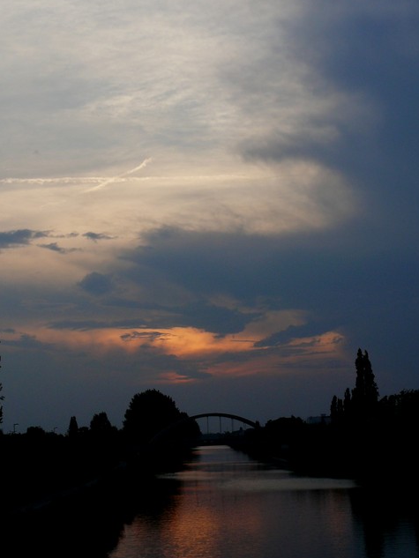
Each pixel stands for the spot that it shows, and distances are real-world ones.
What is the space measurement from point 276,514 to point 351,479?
27166 millimetres

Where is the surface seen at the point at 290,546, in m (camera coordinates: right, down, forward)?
(3.59, 11.81, 36.70)

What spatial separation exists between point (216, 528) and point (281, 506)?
1013 cm

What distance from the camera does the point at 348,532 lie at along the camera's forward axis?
39.5 meters

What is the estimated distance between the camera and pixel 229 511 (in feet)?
174

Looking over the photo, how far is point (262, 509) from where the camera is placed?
2076 inches

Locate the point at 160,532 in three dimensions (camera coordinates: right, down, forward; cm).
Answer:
(-255, 1352, 4450)

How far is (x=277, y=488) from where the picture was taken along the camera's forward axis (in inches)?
2761

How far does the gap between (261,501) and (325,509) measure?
32.4ft

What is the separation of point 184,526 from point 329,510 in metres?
8.92

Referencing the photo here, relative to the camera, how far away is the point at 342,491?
204 feet

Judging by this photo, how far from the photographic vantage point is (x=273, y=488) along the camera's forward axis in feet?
231

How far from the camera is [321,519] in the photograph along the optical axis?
1779 inches

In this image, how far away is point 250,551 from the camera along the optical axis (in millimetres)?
36087

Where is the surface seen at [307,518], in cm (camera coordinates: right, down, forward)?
(544, 1334, 4606)

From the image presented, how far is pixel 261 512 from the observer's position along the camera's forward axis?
51.2 meters
